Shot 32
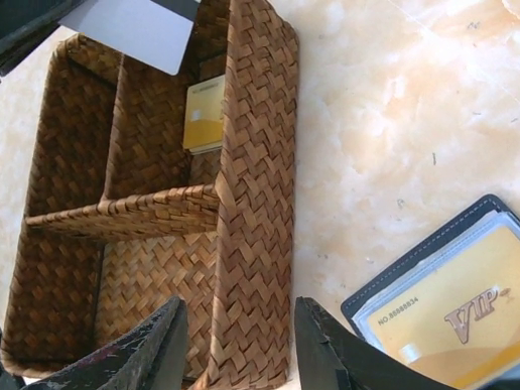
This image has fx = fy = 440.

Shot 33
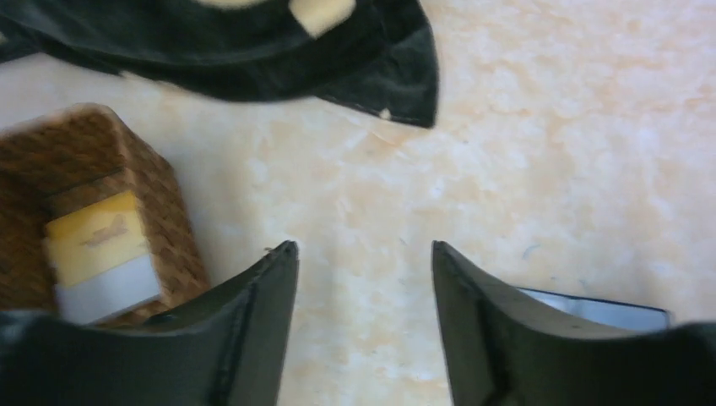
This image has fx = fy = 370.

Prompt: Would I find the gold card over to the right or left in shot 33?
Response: Left

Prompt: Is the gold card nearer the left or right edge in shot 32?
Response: Right

